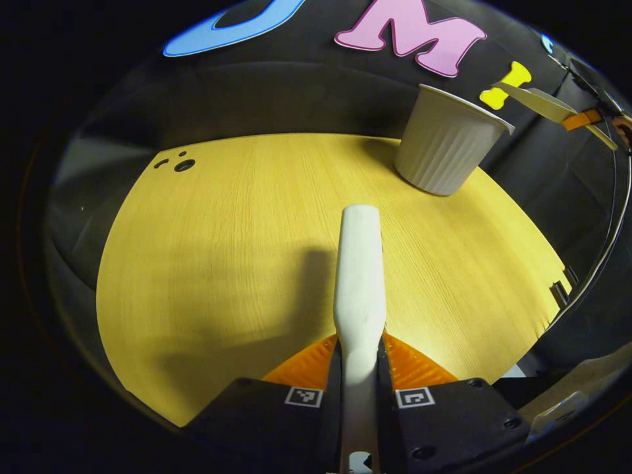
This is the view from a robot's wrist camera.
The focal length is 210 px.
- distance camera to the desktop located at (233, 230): 281 millimetres
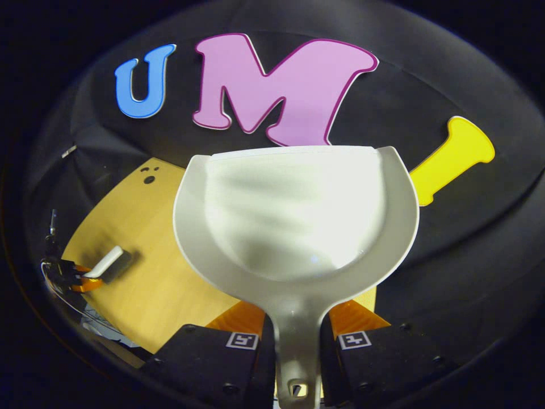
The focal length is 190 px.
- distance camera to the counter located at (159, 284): 371 millimetres
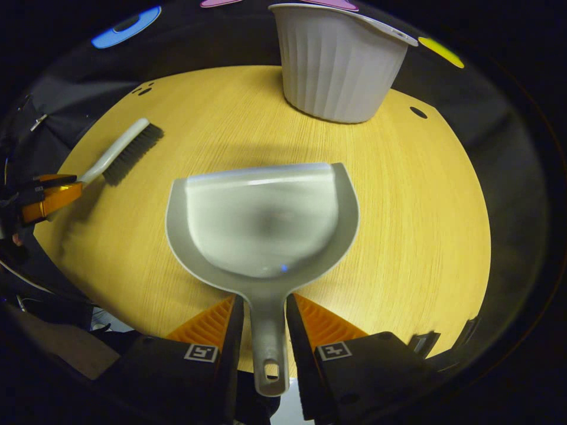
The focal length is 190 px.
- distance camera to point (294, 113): 263 millimetres
